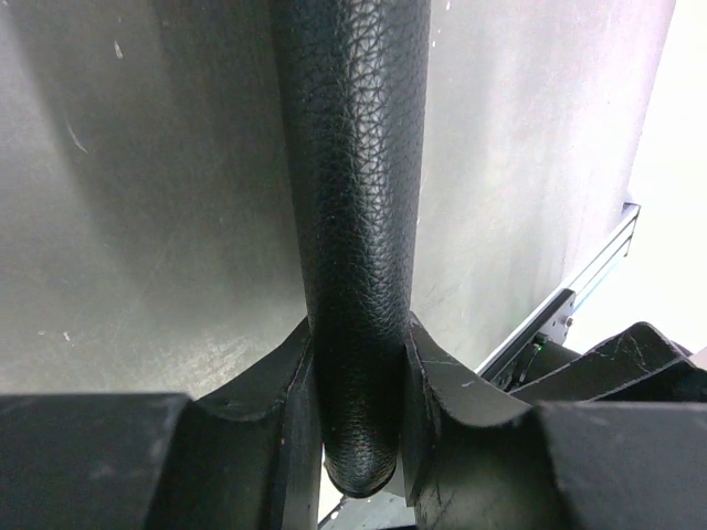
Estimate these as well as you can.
need distance the point at [161, 91] to the point at [463, 329]
(in centimetres) Answer in JSON.
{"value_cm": 24.6}

need distance the point at [498, 232] to the point at [519, 241]
(in centimetres) Answer in JSON.
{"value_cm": 4.2}

need distance the point at [21, 380] to the point at [276, 104]
(in centimetres) Answer in JSON.
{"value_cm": 10.9}

Please identify which of the point at [463, 329] and the point at [160, 204] is nearest the camera. Answer in JSON.
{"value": "point at [160, 204]"}

What's the depth of the point at [519, 241] in this frame, in centimetres? Answer in JSON.
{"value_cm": 32.6}

I'd like the distance from the camera to the point at [21, 380]. (in centimetres) Answer in JSON.
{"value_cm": 11.4}

What's the camera depth reading for the point at [161, 91], in centimetres? Answer in JSON.
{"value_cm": 11.6}

Give me the depth of the point at [498, 232]. (in centimetres) Answer in JSON.
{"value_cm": 29.4}

